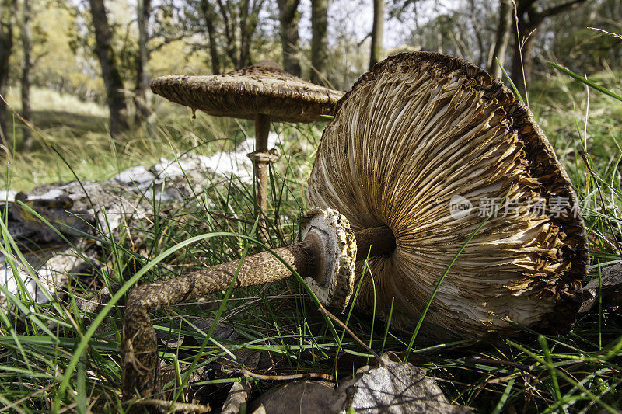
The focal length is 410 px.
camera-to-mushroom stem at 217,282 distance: 24.0 cm.
